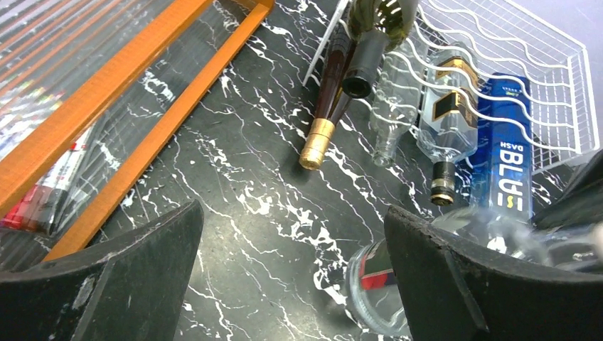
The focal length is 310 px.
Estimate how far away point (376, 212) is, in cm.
42.4
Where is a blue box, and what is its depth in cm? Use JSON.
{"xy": [501, 159], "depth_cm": 43.8}
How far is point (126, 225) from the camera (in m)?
0.324
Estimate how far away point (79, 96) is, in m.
0.200
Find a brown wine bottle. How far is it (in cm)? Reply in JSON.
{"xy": [333, 99], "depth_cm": 40.8}
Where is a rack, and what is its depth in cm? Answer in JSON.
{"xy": [520, 46], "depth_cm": 47.9}
